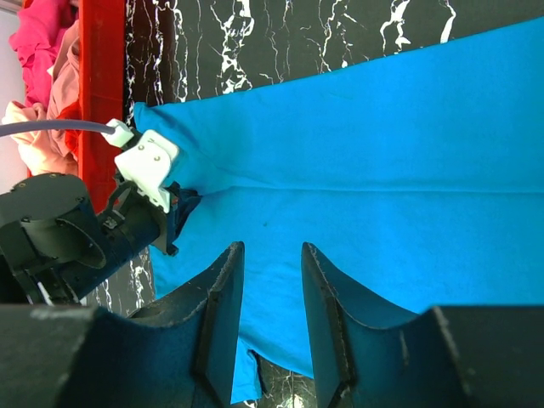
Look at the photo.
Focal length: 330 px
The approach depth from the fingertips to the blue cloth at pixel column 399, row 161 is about 14 centimeters.
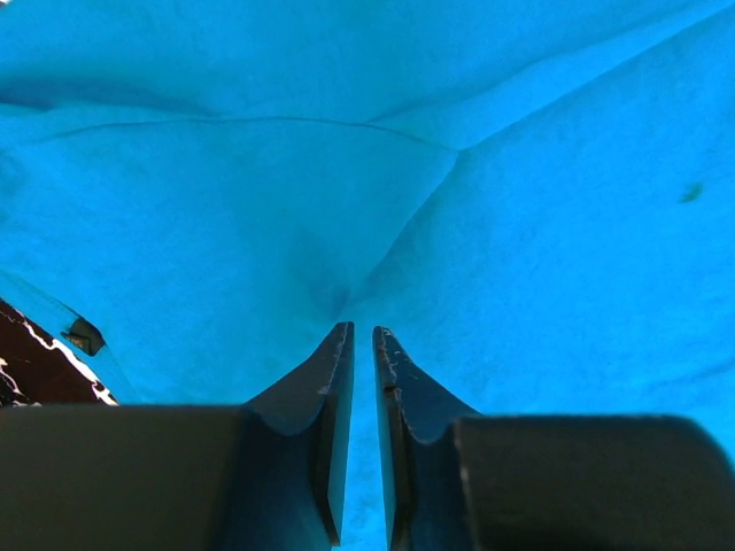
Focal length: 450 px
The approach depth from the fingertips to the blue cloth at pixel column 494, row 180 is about 4 centimeters.
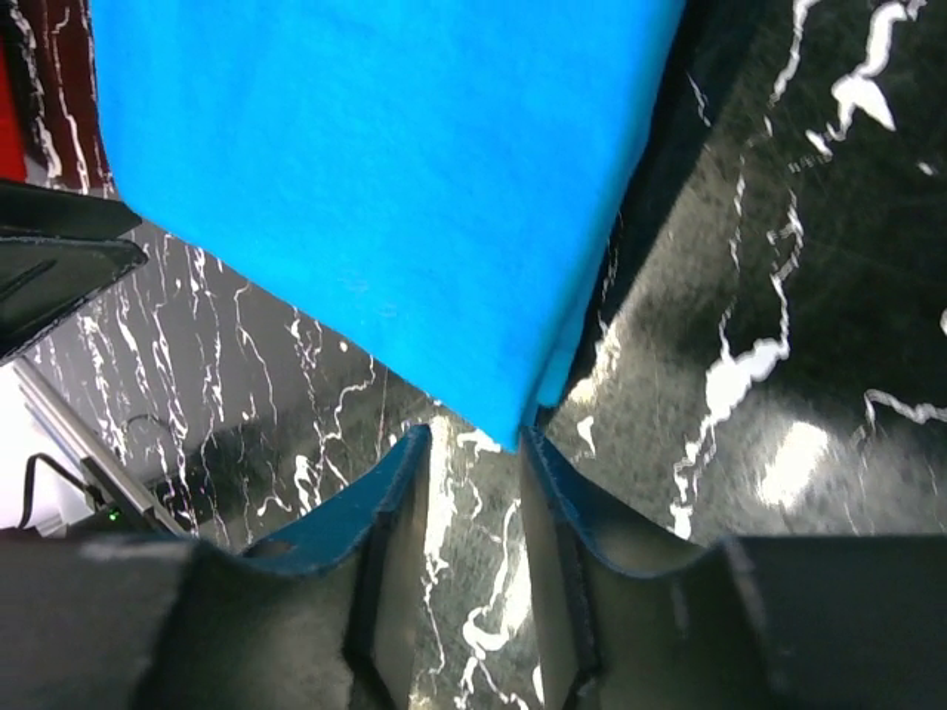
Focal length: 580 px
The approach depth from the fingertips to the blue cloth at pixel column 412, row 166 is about 7 centimeters.
